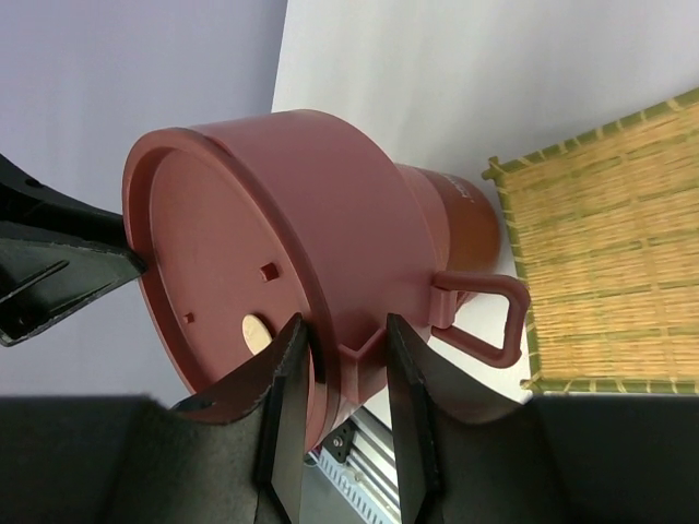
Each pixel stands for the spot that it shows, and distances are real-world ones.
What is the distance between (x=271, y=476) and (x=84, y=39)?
2.325ft

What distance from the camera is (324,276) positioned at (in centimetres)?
13.0

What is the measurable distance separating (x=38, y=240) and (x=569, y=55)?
1.352ft

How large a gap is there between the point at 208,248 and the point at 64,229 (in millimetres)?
106

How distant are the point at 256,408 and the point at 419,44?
1.667ft

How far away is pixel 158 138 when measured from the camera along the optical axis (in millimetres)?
159

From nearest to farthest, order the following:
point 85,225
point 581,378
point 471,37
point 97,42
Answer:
point 85,225
point 581,378
point 471,37
point 97,42

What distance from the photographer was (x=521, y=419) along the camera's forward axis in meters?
0.04

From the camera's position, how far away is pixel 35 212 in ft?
0.77

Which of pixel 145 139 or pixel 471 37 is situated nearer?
pixel 145 139

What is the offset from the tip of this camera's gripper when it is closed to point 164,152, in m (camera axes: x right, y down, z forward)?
(-0.074, -0.065, 0.021)

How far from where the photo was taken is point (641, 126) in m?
0.32

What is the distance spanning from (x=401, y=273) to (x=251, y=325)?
7.6 cm

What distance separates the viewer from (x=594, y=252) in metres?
0.35

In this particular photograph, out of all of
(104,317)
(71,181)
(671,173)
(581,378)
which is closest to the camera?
(671,173)

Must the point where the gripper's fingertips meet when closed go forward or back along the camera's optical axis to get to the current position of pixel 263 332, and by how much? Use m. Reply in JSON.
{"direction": "forward", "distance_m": 0.032}

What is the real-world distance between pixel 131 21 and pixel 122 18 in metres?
0.01

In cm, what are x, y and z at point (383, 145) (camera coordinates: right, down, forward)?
(3.8, -15.2, 53.6)

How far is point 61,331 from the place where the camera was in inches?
27.28

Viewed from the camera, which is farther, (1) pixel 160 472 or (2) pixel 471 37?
(2) pixel 471 37

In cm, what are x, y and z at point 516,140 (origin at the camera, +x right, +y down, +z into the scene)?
(15.4, -12.0, 40.4)

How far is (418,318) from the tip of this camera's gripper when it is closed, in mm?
27

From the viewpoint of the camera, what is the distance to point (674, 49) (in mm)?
310

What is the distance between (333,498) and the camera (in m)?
0.64

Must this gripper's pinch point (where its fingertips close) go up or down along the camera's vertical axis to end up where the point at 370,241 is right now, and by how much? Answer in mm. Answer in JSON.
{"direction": "up", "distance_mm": 28}

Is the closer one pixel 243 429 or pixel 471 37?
pixel 243 429

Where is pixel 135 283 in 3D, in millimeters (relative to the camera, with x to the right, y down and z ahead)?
(-381, 29, 744)
